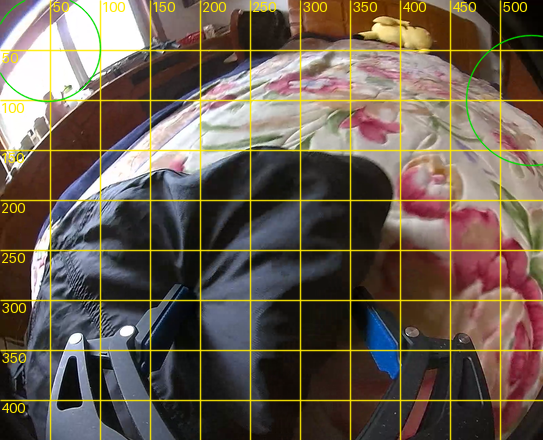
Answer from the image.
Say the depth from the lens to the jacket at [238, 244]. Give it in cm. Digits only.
10.8
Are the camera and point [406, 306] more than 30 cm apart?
nope
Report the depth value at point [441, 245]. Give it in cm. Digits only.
12.4
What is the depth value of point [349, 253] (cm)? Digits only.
9.3
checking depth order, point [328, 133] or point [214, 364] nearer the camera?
point [214, 364]
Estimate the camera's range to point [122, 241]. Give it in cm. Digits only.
13.0
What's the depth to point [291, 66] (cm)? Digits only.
52.0
